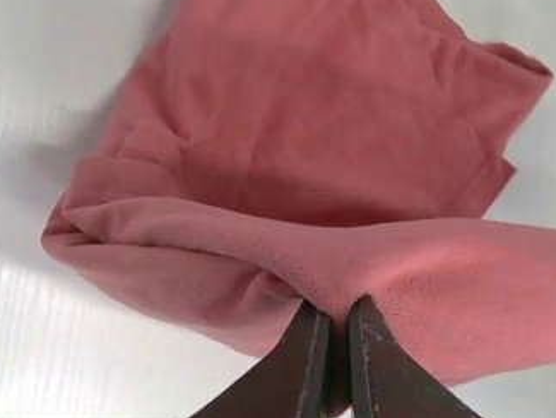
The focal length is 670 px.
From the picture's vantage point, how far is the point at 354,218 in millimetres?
368

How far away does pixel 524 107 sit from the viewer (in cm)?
43.2

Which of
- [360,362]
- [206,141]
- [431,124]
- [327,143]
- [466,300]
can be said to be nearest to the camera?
[360,362]

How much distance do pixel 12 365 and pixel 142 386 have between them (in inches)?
2.32

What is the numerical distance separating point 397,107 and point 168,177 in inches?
5.77

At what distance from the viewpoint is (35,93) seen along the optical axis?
27.8cm

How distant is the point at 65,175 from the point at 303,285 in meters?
0.172

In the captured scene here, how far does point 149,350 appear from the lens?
31.5cm

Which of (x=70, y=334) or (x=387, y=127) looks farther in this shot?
(x=387, y=127)

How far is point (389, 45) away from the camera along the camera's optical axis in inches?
14.46

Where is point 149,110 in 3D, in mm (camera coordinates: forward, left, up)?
(295, 55, 42)

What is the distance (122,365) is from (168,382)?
2.6 cm

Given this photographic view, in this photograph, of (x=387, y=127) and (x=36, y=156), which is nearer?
(x=36, y=156)

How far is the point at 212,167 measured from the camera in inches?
12.42

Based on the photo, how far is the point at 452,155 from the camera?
406 millimetres

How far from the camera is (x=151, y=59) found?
0.298m

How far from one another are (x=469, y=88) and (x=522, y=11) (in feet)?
0.302

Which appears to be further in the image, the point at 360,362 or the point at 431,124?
the point at 431,124

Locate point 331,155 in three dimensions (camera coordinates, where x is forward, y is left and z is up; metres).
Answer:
(0.354, -0.027, 0.028)

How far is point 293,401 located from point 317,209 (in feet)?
0.876

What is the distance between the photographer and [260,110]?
12.93 inches

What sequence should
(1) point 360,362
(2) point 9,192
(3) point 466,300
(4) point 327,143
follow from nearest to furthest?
(1) point 360,362 → (3) point 466,300 → (2) point 9,192 → (4) point 327,143

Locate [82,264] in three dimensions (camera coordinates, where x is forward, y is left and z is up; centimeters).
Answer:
(24.0, 6.8, -2.0)
